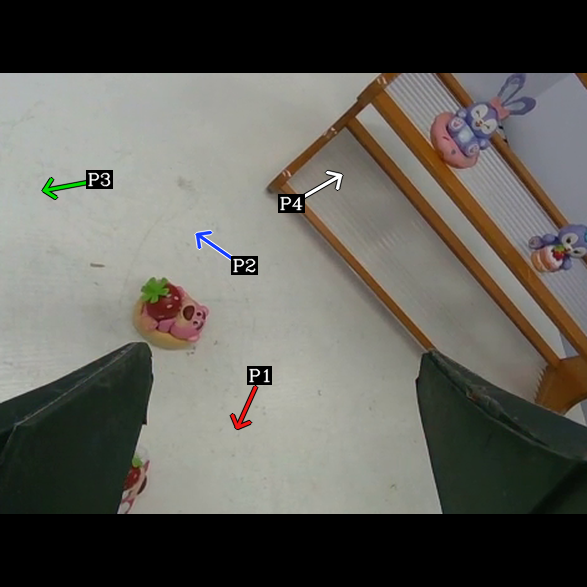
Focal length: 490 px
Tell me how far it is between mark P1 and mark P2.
approximately 19.4 cm
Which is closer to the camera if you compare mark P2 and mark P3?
mark P3
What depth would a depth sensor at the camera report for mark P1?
approximately 45.3 cm
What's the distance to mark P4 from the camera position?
approximately 62.7 cm
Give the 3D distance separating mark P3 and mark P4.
approximately 34.7 cm
